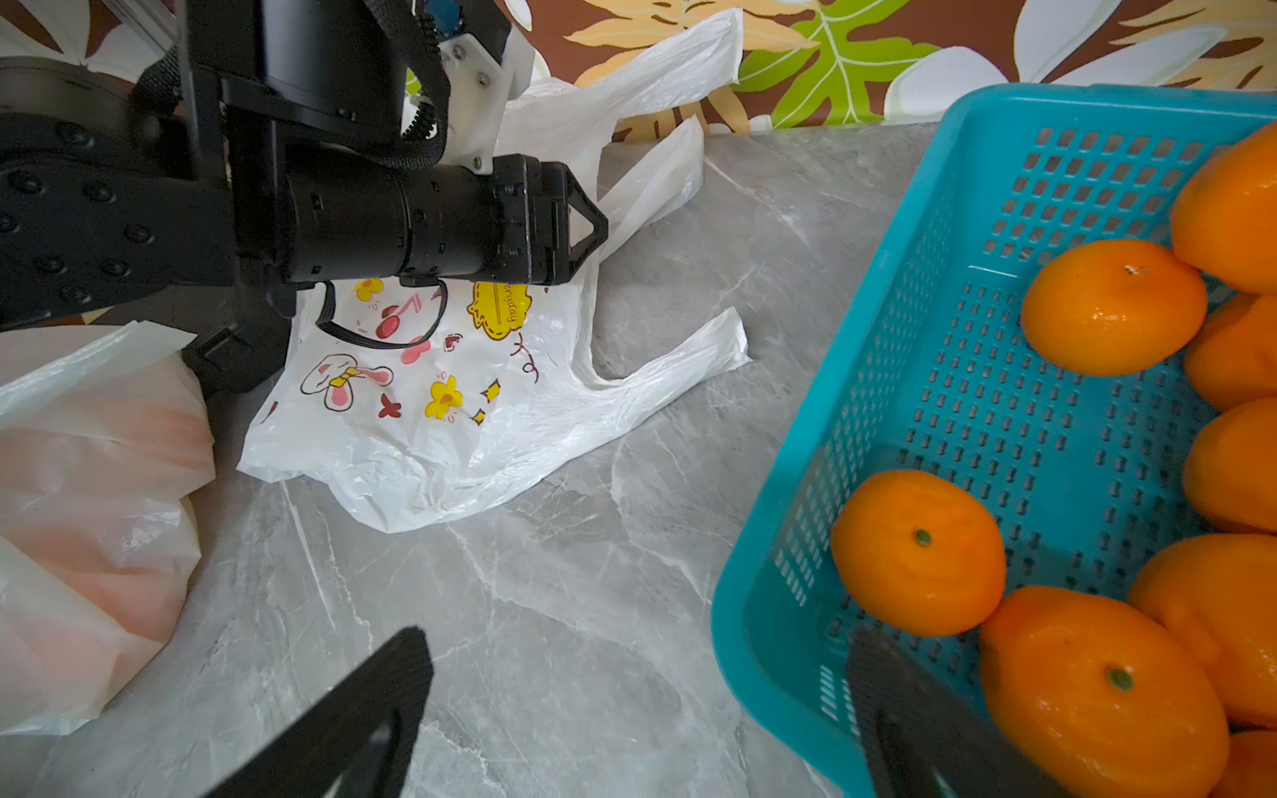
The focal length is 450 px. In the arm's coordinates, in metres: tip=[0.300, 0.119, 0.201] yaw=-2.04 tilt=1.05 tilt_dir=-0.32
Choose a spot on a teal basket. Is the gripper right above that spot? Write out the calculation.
Teal basket: at (899, 388)
Spot straight below the gripper: (723, 685)
Offset right in the picture ~ 0.131 m
Offset up in the picture ~ 0.156 m
Picture right, in the arm's axes = (cos(yaw), sin(yaw)) = (cos(-2.04), sin(-2.04)) = (-0.452, -0.892)
Picture up, in the arm's axes = (-sin(yaw), cos(yaw)) = (0.892, -0.452)
Move = offset right * picture right + offset up * picture up = 0.131 * (-0.452, -0.892) + 0.156 * (0.892, -0.452) = (0.080, -0.187) m
New position = tip + move = (0.300, 0.119) + (0.080, -0.187) = (0.380, -0.068) m
Distance to move = sqrt(0.080**2 + (-0.187)**2) = 0.203 m
Lined up (within 0.02 m)? 0.203 >= 0.02, so no
